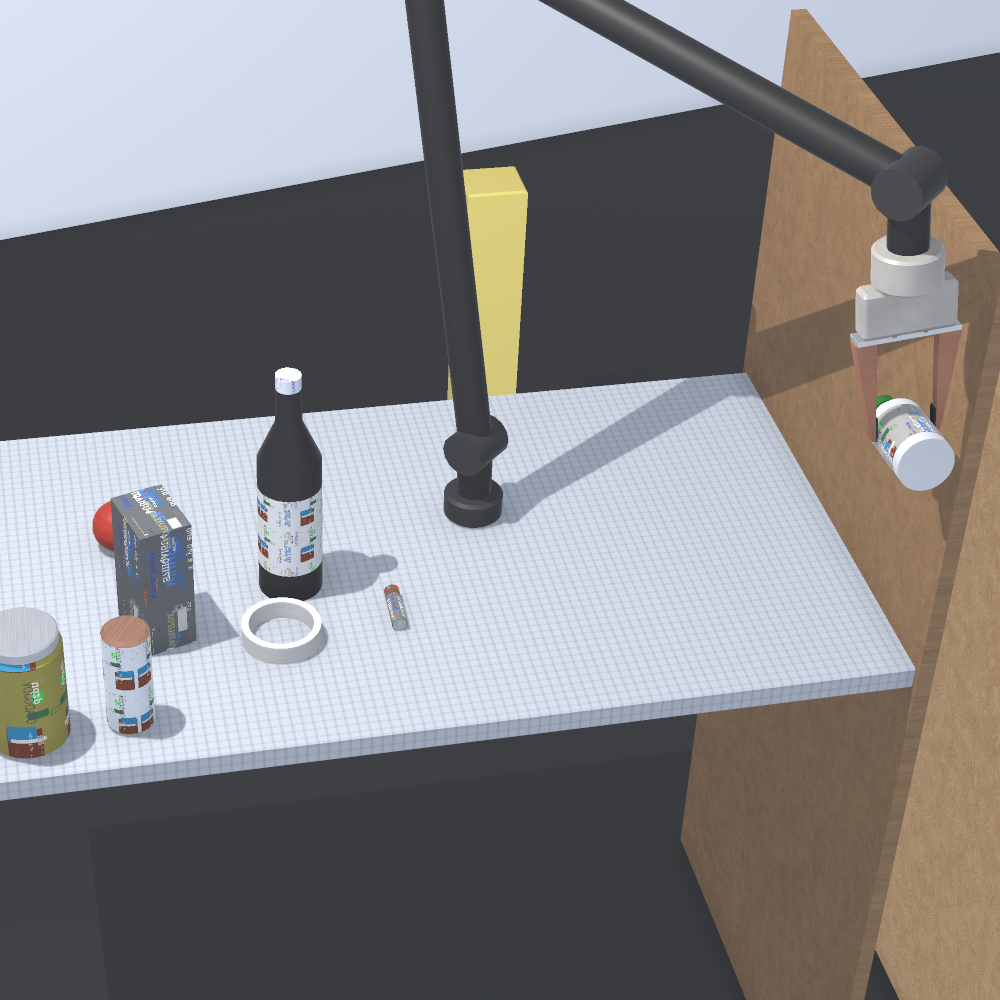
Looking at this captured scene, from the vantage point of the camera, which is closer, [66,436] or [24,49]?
[66,436]

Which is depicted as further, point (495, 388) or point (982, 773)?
point (495, 388)

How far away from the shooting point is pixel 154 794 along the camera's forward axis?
370.1cm

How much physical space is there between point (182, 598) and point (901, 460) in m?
0.827

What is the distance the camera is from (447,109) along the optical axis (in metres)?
2.514

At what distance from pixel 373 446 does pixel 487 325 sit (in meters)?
1.040

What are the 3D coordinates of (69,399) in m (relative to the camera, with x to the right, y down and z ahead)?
(-0.891, -0.208, 4.613)

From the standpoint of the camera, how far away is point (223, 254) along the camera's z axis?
5109 millimetres

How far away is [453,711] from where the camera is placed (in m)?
2.520

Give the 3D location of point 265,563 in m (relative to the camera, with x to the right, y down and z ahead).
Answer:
(-0.278, 0.075, 2.640)

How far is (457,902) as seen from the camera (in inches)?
139.34

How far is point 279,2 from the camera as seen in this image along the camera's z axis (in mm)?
5091

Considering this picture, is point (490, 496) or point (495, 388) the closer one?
point (490, 496)

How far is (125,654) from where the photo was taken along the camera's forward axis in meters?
2.390

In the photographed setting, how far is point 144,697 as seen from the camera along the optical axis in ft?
7.999

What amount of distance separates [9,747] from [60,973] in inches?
42.57

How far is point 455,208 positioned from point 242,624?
21.31 inches

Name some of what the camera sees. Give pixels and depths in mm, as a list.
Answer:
- box (155,566): 2500 mm
- battery (395,607): 2635 mm
